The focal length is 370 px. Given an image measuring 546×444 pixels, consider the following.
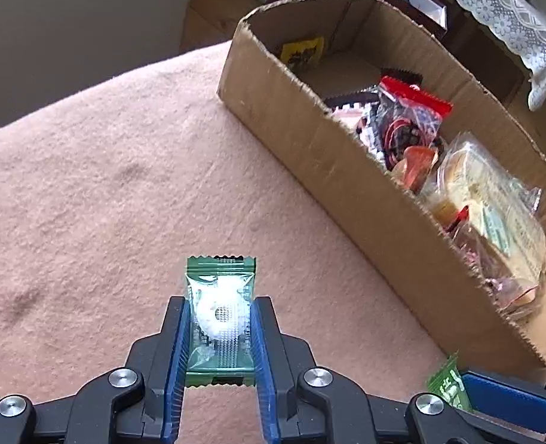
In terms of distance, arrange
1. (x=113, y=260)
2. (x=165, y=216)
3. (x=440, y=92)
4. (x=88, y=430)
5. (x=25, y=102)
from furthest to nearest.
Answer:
(x=25, y=102) → (x=440, y=92) → (x=165, y=216) → (x=113, y=260) → (x=88, y=430)

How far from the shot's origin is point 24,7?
443 millimetres

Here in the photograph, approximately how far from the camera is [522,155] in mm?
263

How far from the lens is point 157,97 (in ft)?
0.759

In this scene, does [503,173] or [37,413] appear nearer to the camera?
[37,413]

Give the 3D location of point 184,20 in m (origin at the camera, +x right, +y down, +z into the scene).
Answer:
(-0.204, -0.495, 0.787)

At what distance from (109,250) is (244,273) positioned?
0.086m

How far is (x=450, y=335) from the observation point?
0.202 meters

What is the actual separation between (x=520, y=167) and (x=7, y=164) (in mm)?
388

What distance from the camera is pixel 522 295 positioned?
20.2 centimetres

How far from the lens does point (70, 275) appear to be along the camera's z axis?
16.4 cm

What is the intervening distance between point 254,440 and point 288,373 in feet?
0.345

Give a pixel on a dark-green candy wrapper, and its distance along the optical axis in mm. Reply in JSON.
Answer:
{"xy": [220, 324], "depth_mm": 116}

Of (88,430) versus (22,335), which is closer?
(88,430)

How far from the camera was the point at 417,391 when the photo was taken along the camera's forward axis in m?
0.199

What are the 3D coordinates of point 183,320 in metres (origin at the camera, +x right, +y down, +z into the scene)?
(-0.027, 0.030, 0.107)

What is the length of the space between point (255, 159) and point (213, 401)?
14.8cm

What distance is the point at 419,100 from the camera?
243 millimetres

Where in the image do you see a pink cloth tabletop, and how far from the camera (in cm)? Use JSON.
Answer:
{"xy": [18, 234], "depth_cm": 16.1}
